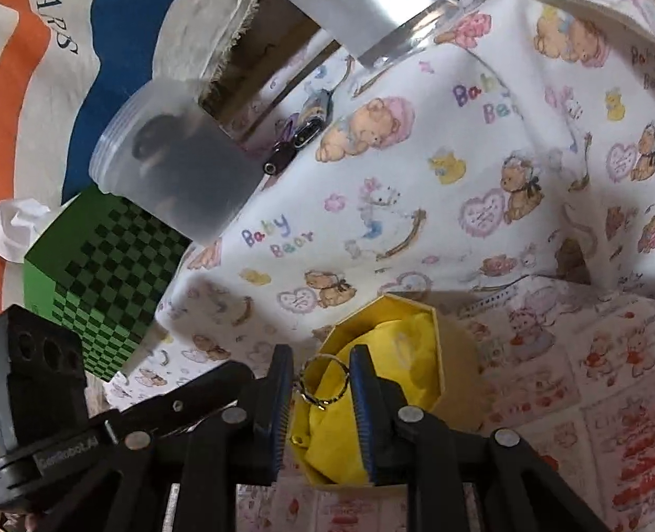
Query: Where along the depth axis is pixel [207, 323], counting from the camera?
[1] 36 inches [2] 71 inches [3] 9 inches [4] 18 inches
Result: [3]
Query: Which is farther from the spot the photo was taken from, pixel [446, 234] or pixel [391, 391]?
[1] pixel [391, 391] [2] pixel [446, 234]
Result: [2]
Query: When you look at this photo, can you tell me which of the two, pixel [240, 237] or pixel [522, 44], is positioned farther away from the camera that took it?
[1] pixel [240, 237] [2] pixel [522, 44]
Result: [1]
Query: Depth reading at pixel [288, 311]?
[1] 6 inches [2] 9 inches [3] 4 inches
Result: [2]
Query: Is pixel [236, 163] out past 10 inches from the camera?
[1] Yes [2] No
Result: [2]
